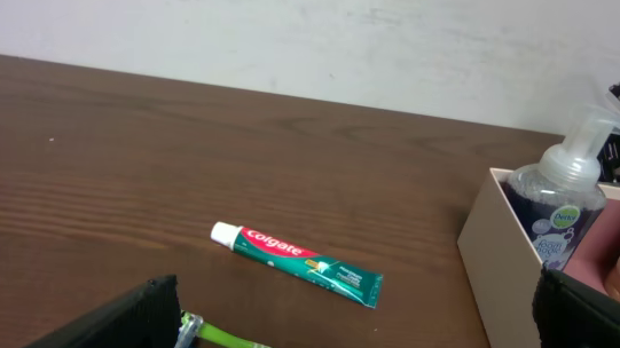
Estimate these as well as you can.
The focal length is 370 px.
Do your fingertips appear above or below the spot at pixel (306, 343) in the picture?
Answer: The fingertips appear above the spot at pixel (306, 343) in the picture.
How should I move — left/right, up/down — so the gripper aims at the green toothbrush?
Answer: The move is 93 millimetres left and 138 millimetres down.
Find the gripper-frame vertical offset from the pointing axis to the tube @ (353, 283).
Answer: For the arm to point straight at the tube @ (353, 283), its up/down shift in the gripper's frame is 147 millimetres down.
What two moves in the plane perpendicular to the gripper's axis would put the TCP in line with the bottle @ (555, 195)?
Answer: The in-plane displacement from the gripper axis to the bottle @ (555, 195) amounts to 158 millimetres right and 77 millimetres down.
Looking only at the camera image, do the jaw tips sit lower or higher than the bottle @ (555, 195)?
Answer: The jaw tips are lower in the camera image.
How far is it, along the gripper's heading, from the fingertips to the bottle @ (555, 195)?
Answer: It's 173 millimetres.
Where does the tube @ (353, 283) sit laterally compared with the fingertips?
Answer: About 3 millimetres right, I think.
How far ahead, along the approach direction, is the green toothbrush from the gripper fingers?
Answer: That'd be 96 millimetres.
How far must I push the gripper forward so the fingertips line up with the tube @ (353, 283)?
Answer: 152 millimetres or so.
